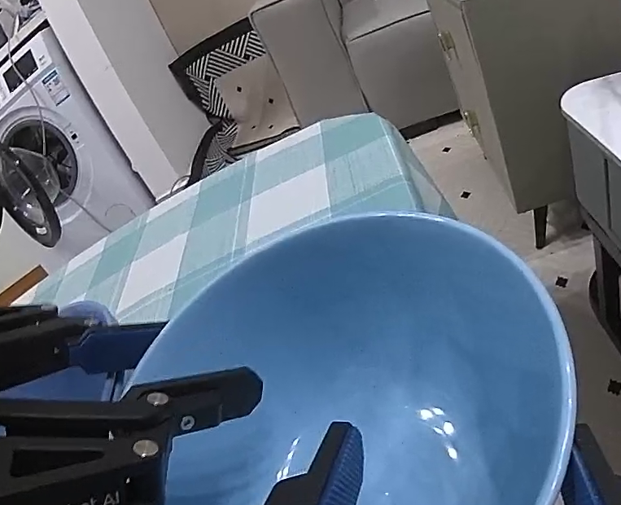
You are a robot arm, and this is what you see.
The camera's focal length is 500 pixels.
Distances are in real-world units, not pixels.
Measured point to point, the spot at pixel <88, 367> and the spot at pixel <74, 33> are 1600 millimetres apart.
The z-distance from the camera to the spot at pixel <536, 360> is 129 millimetres.
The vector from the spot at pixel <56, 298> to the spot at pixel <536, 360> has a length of 591 millimetres.
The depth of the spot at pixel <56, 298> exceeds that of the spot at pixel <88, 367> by 384 millimetres.
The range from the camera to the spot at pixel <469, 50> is 669 millimetres.
